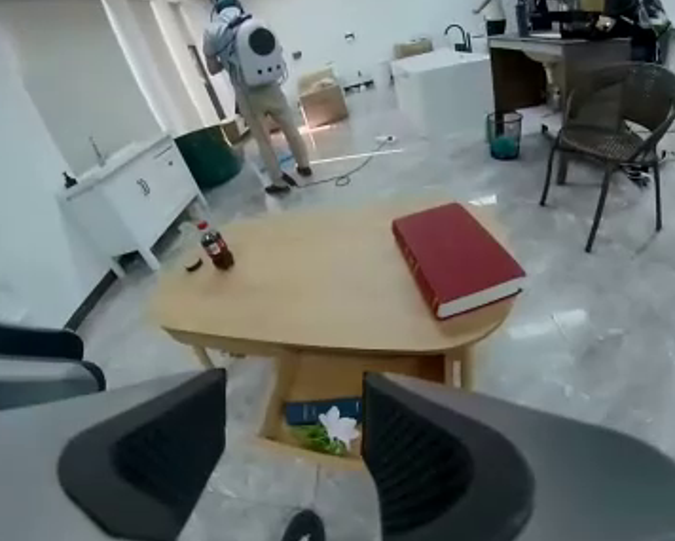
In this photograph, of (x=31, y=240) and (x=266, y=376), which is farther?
(x=31, y=240)

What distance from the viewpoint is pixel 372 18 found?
13.094ft

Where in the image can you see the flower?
(342, 426)

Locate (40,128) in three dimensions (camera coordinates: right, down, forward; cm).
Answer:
(-211.6, -97.6, 124.8)

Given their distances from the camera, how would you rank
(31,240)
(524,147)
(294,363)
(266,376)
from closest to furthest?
(294,363) < (266,376) < (31,240) < (524,147)

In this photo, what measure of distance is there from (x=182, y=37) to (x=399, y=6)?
12.234 feet

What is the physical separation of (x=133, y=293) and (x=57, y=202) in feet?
2.95

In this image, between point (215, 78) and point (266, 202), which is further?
point (215, 78)

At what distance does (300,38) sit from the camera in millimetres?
4273

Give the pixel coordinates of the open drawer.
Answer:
(308, 410)

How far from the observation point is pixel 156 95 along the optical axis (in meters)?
2.55

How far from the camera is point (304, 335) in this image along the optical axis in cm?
57.7

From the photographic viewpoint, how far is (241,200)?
2.38m

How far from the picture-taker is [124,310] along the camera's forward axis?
5.201 feet

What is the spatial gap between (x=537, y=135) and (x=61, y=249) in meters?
3.65

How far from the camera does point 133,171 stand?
1.65m

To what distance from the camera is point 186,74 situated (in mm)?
3202

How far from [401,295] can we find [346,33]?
5613 mm

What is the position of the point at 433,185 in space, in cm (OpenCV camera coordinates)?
(61.4, -52.7, 174.1)
